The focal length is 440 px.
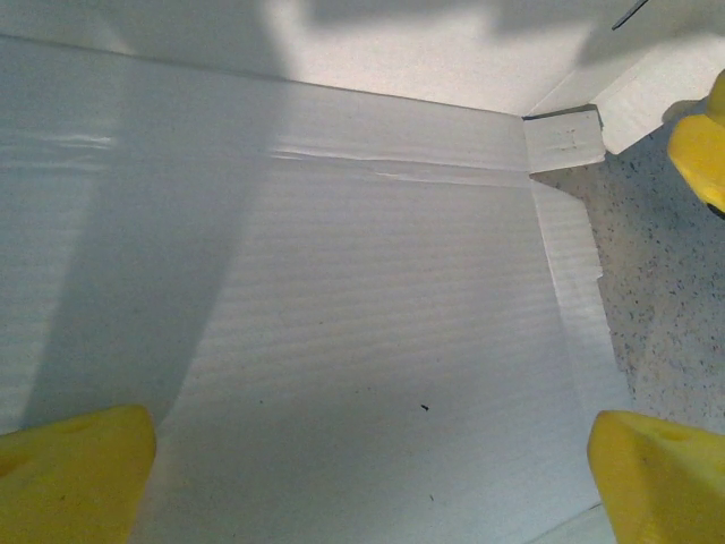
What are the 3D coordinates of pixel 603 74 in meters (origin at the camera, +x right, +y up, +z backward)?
(0.094, 0.077, -0.170)

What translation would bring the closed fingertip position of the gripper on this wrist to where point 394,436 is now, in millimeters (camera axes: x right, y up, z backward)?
(8, -14, -34)

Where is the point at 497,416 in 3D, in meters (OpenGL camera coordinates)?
(0.045, -0.049, -0.148)

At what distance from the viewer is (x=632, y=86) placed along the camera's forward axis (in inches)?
7.03

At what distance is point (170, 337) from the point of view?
105 millimetres

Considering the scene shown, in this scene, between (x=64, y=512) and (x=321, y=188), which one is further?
(x=321, y=188)

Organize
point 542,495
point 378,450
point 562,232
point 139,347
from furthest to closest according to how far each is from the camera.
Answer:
point 562,232, point 542,495, point 378,450, point 139,347

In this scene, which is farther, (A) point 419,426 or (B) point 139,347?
(A) point 419,426

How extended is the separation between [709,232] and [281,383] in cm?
27.2

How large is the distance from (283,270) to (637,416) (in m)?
0.089

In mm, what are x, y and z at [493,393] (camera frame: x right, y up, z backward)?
(44, -41, -149)

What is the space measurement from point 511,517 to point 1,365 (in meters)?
0.145

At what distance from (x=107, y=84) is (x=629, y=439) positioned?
0.141 metres

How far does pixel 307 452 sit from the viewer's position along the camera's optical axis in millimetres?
114

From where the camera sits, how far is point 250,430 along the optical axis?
109 millimetres

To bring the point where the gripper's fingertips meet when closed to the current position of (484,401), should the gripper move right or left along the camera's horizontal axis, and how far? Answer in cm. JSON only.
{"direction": "right", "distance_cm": 3.9}

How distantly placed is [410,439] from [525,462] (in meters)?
0.048

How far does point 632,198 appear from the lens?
0.223 metres

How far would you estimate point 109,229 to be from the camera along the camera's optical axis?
103mm

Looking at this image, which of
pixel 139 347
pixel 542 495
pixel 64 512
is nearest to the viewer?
pixel 64 512

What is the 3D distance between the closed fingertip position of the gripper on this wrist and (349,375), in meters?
0.033

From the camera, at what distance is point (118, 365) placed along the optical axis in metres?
0.098

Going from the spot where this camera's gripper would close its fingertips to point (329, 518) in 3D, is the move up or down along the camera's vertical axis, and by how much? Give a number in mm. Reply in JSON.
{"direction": "down", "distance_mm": 29}

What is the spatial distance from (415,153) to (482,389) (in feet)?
0.277

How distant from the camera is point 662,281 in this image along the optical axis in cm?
21.9

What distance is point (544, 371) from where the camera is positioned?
0.163 meters
